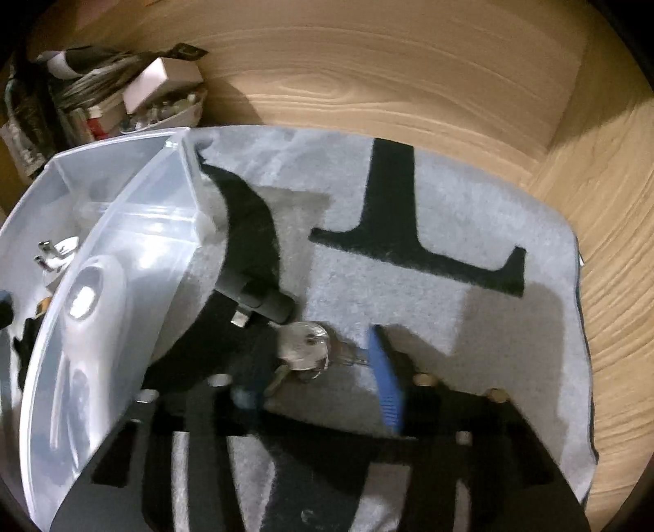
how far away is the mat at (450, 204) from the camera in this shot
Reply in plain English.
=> The mat at (450, 204) sits about 181 mm away.
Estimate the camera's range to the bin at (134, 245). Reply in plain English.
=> 144 mm.
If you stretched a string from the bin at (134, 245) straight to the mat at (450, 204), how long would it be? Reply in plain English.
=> Somewhere around 244 mm.
